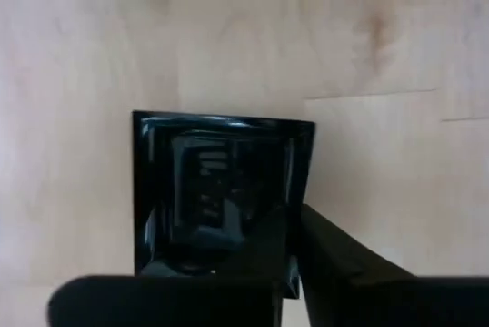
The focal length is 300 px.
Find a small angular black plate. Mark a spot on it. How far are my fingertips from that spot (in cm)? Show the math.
Where the fingertips would meet: at (287, 216), depth ≈ 10.9 cm
Small angular black plate: at (222, 165), depth ≈ 10.7 cm
Ahead = object depth − fingertip depth = 10.7 − 10.9 = -0.2 cm
Right of the fingertips ≈ -2.4 cm
Down from the fingertips ≈ -1.9 cm
Total distance = √(ahead² + right² + down²) = √((-0.2)² + (-2.4)² + (-1.9)²) = 3.1 cm
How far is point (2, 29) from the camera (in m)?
0.120
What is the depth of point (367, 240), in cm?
11.4
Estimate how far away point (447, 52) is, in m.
0.099
